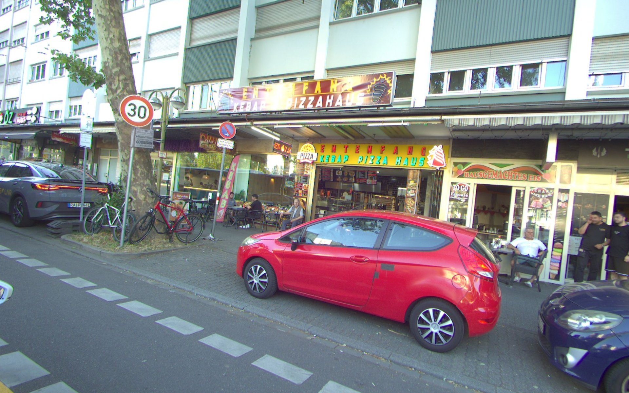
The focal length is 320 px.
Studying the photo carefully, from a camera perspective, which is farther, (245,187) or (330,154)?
(245,187)

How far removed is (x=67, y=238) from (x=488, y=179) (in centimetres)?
1010

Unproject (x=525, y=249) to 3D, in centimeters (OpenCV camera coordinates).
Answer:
(498, 100, 770)

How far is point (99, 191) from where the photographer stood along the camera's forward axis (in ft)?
28.4

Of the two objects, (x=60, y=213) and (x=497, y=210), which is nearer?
(x=60, y=213)

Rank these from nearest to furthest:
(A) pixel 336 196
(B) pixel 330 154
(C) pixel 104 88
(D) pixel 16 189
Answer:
(C) pixel 104 88 → (D) pixel 16 189 → (B) pixel 330 154 → (A) pixel 336 196

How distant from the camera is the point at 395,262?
12.6 feet

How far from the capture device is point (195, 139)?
13918mm

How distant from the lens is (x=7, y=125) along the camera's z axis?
66.2 feet

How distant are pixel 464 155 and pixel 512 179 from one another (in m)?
1.32

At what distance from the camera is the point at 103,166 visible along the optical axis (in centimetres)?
1831

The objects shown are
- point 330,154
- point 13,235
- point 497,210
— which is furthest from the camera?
point 497,210

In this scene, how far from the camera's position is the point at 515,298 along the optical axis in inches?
242

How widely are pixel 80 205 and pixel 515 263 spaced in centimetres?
1046

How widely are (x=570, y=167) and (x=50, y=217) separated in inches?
490

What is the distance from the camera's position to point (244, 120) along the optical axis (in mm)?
10275

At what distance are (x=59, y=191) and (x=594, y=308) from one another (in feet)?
33.4

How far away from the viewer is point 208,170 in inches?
863

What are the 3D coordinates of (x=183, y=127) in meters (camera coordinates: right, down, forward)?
(-4.71, -2.67, 11.51)

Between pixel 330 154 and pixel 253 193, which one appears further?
pixel 253 193

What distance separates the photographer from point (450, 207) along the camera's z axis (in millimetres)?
9014

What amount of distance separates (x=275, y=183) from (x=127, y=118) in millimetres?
8577

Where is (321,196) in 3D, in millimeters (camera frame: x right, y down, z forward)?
(317, -516, 18317)
